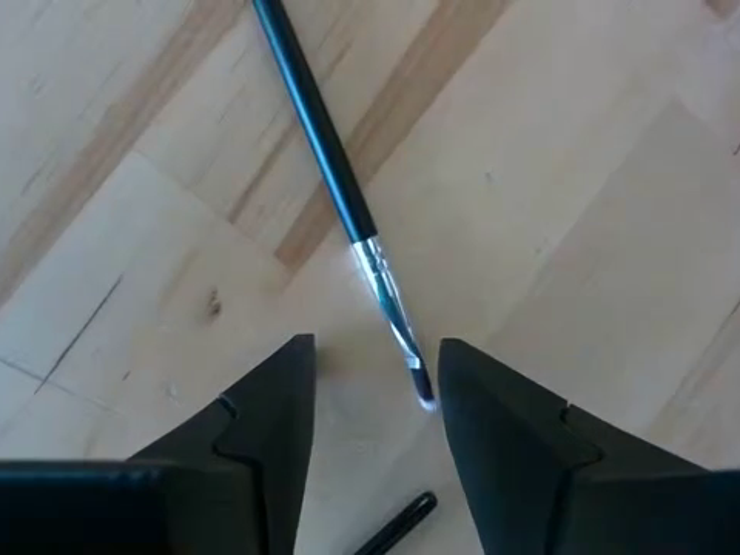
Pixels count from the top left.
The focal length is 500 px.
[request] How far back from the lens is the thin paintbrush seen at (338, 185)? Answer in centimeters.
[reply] About 10.3 centimeters
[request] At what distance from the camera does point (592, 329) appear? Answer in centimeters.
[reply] About 11.8 centimeters
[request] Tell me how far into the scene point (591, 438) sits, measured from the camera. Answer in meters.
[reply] About 0.066 meters
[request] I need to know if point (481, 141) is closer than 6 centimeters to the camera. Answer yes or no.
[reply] No
